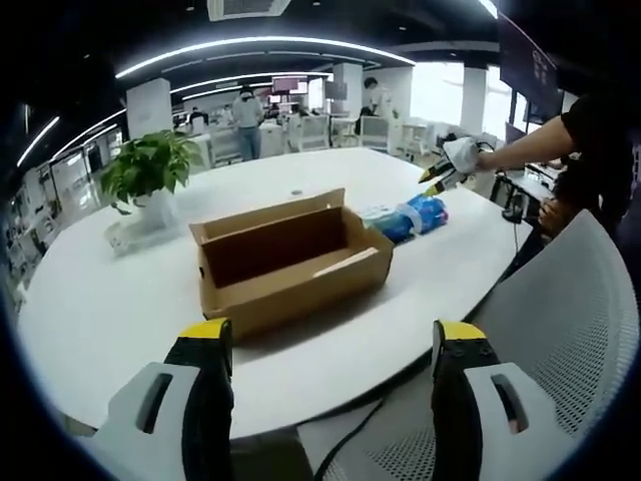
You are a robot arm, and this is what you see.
Pixel column 409, row 389 — depth? In cm, please. Reply in plain English. Estimated at 22.2 centimetres.
Find the depth of pixel column 189, row 157. In cm, please. Reply in plain English. I'd estimate 54.8 centimetres.
Measured from the camera, is the brown cardboard shoe box @ column 290, row 263 farther than pixel column 172, row 197? Return a boolean. false
